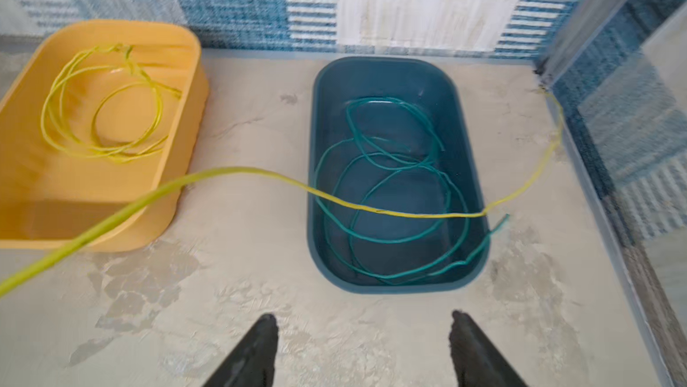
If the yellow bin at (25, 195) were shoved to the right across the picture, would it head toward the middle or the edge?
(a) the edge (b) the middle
b

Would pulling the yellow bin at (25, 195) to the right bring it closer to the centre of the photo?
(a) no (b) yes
b

